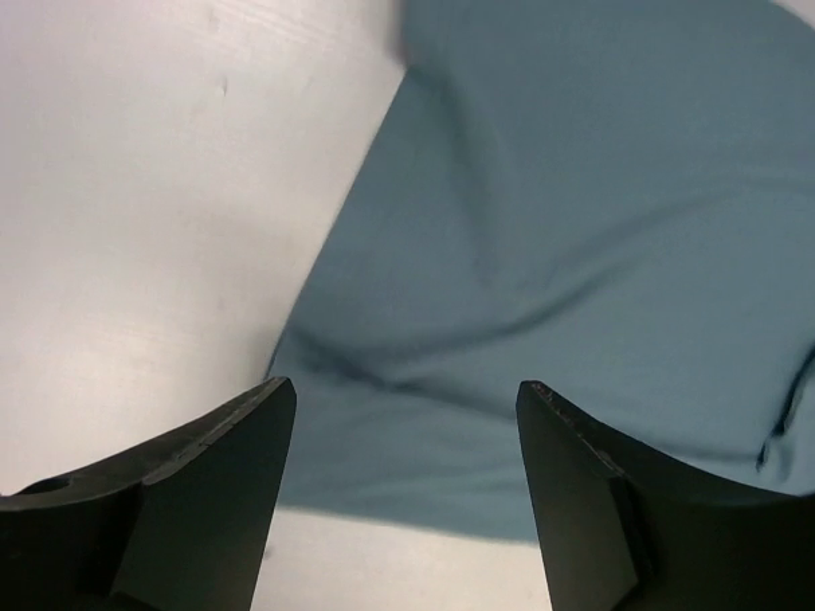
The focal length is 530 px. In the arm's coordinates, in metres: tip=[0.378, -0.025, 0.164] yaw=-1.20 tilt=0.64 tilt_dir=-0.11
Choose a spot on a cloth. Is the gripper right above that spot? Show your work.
Cloth: pixel (600, 207)
Where the gripper would land: (326, 279)
Gap right in the picture ≈ 0.162 m
Gap up in the picture ≈ 0.034 m
Picture right, in the arm's axes = (cos(yaw), sin(yaw)) = (cos(-1.20), sin(-1.20)) = (0.362, -0.932)
Picture up, in the arm's axes = (-sin(yaw), cos(yaw)) = (0.932, 0.362)
Move = gap right × picture right + gap up × picture up = 0.162 × (0.362, -0.932) + 0.034 × (0.932, 0.362) = (0.090, -0.139) m
Target = tip + move = (0.378, -0.025) + (0.090, -0.139) = (0.468, -0.164) m
Distance to move = √(0.090² + (-0.139)²) = 0.166 m
Lined up (within 0.02 m)? 0.166 ≥ 0.02, so no
